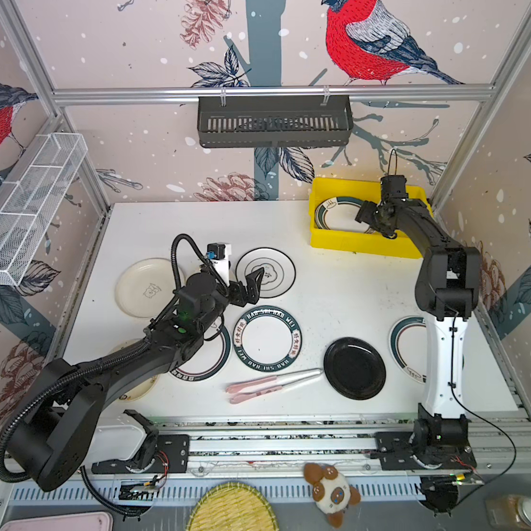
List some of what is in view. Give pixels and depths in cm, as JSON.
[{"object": "aluminium frame top bar", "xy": [195, 98], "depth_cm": 94.2}, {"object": "plush toy brown white", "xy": [330, 492], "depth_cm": 67.1}, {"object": "white wire mesh basket", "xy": [27, 202], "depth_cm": 82.2}, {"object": "woven yellow green mat", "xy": [227, 501], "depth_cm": 68.1}, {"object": "plate green rim red text", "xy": [267, 338], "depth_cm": 91.4}, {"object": "black hanging wire basket", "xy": [224, 125], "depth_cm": 96.7}]
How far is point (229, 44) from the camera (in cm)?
90.1
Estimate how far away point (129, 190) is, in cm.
125.0
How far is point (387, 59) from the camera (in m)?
0.93
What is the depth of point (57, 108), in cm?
97.3
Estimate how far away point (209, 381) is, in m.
0.83
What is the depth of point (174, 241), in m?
0.62
